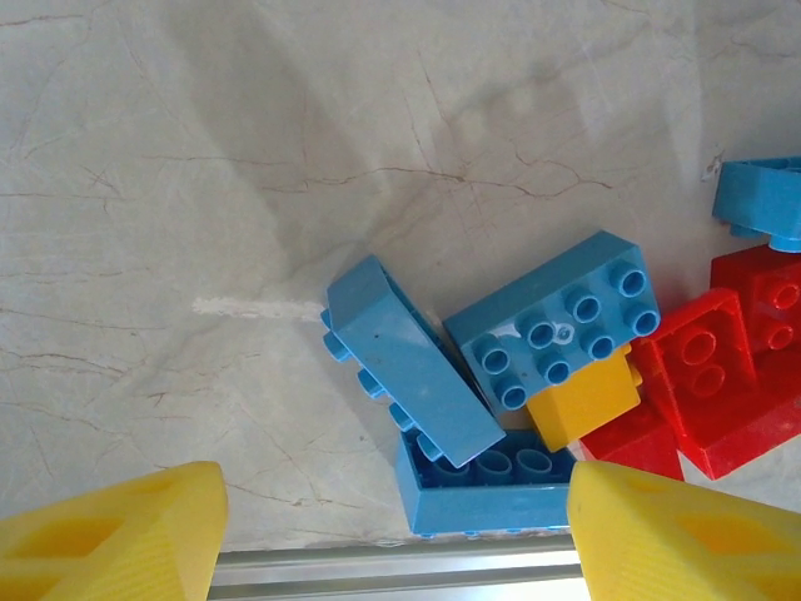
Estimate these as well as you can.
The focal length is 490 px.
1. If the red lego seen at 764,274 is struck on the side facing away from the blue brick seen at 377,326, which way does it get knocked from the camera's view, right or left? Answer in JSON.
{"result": "left"}
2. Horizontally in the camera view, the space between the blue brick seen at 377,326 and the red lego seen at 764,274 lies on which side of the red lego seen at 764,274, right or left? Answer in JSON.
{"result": "left"}
